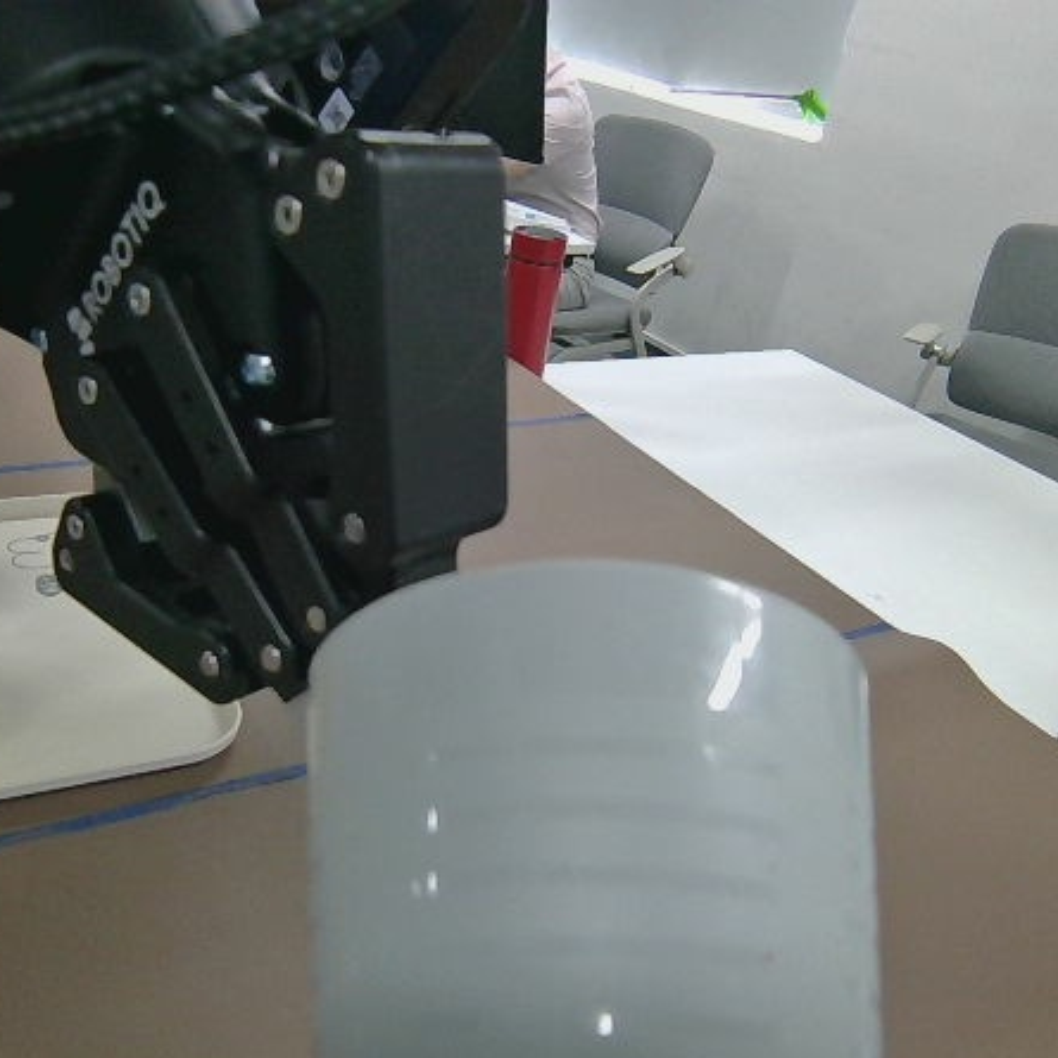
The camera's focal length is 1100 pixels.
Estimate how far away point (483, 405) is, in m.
0.18
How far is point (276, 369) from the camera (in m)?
0.19
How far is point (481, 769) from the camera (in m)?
0.12
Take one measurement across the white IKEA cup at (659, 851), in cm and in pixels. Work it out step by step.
Actual size: about 7.0 cm
Endpoints: (313, 860), (872, 847)
Apparent size = sqrt((872 - 313)^2 + (860 - 847)^2) = 559 px
